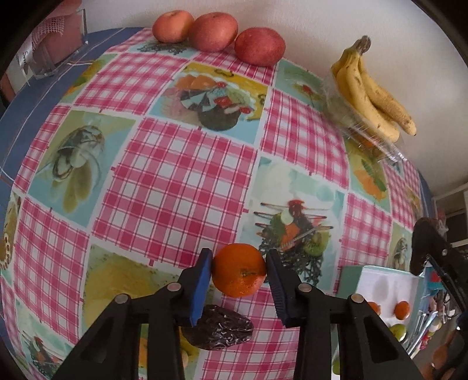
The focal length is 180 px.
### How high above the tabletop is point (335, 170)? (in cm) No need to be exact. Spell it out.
zero centimetres

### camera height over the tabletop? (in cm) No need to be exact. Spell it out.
fifteen centimetres

